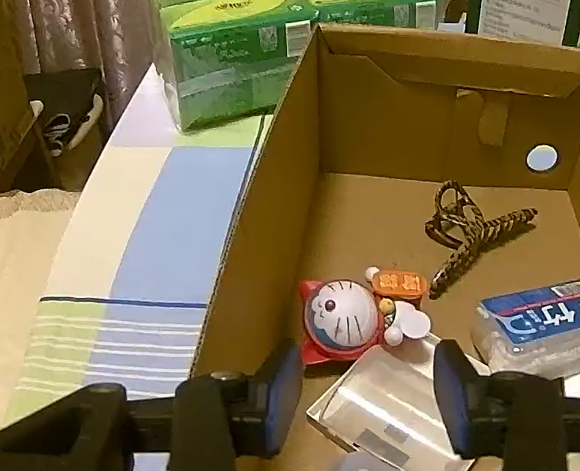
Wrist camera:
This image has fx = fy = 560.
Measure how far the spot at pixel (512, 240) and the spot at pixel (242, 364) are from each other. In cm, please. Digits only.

24.4

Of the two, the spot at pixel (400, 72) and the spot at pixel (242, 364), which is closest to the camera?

spot at pixel (242, 364)

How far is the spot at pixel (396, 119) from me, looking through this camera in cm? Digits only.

40.0

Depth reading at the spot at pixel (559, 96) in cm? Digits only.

35.4

